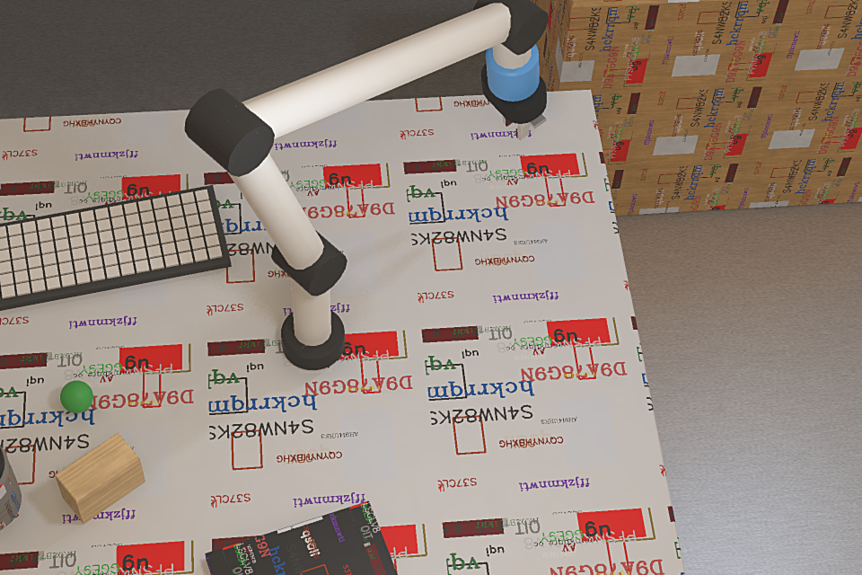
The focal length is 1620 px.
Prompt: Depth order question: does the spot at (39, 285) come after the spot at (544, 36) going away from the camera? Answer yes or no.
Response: No

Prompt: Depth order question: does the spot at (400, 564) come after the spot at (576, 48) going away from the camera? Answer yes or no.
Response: No

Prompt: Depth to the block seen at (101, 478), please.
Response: Estimated at 1.86 m.

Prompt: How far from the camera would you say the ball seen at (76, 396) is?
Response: Its depth is about 1.95 m.

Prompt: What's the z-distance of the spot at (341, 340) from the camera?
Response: Close to 2.01 m.

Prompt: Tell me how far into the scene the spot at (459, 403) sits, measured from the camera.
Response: Estimated at 2.01 m.

